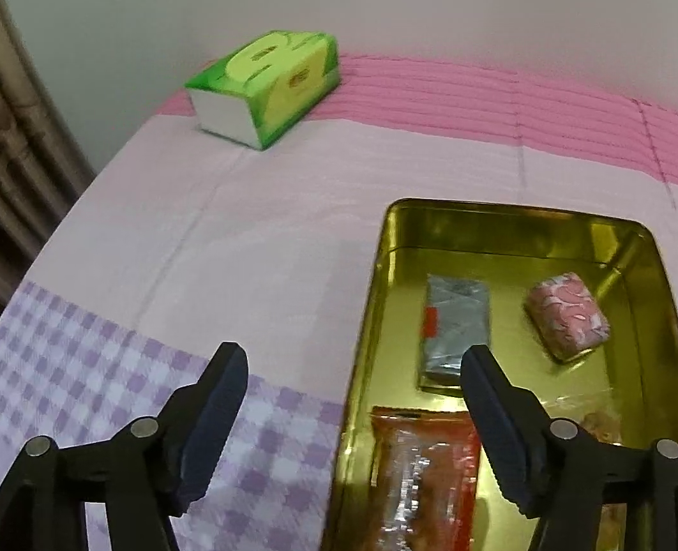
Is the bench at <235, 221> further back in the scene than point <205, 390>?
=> Yes
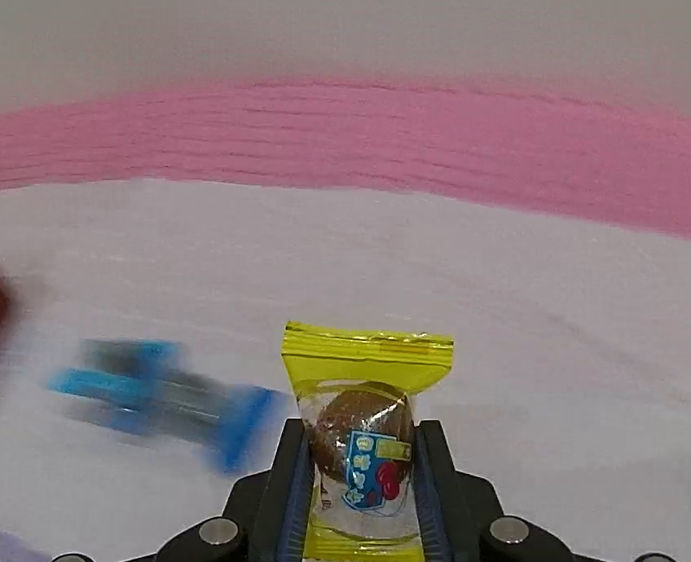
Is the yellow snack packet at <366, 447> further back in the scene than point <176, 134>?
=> No
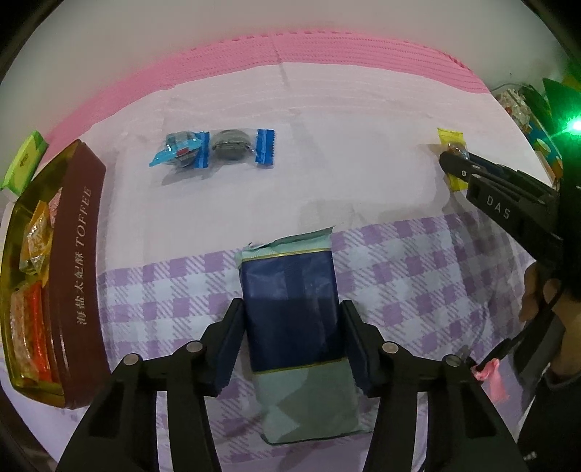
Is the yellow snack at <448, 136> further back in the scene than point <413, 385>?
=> Yes
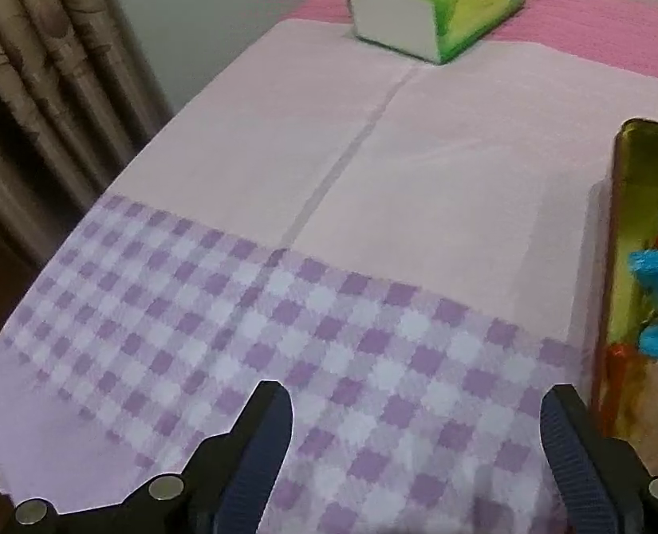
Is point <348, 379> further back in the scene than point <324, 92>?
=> No
